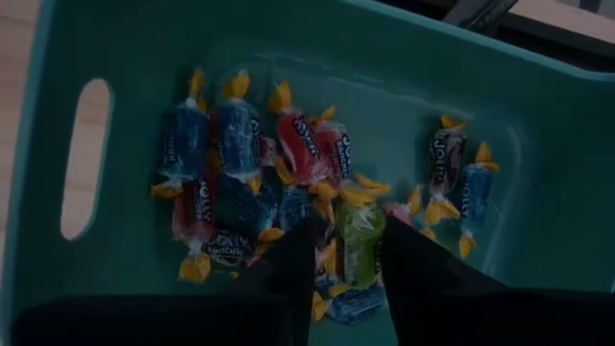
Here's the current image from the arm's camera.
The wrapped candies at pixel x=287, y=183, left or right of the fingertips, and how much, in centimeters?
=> About 2.1 centimeters to the left.
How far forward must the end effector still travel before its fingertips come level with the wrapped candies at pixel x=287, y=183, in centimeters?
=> Approx. 3.8 centimeters.
